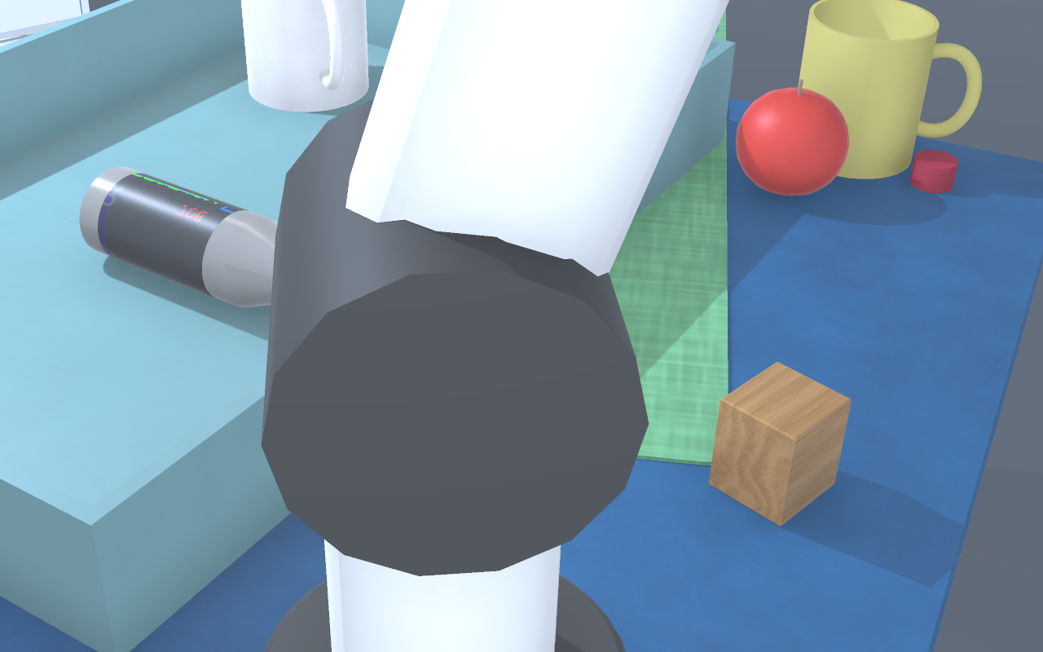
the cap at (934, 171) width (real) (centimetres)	2.8
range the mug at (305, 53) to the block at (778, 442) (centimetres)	51.3
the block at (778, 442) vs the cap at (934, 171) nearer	block
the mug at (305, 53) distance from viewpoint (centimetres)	98.6
